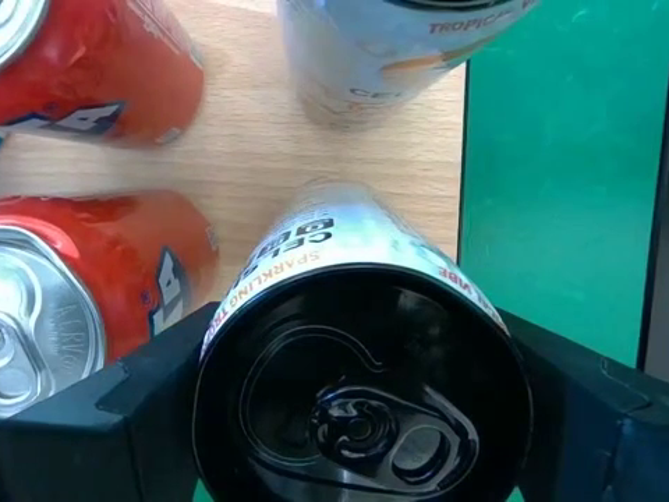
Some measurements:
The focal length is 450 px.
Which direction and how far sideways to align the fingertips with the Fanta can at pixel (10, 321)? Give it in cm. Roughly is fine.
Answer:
Left: 8cm.
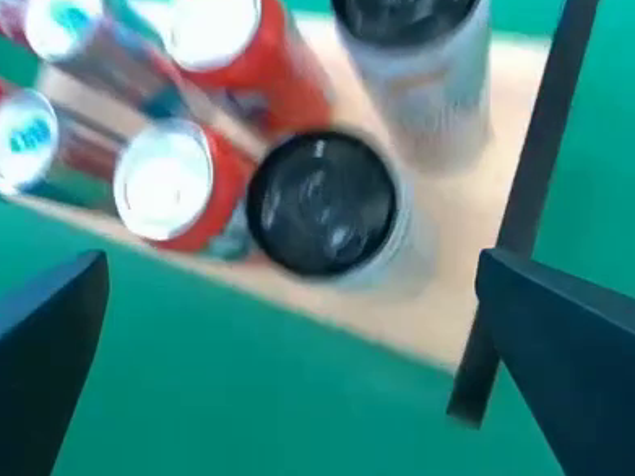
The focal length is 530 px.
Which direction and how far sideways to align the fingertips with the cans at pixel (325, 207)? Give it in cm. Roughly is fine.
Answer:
Right: 1cm.
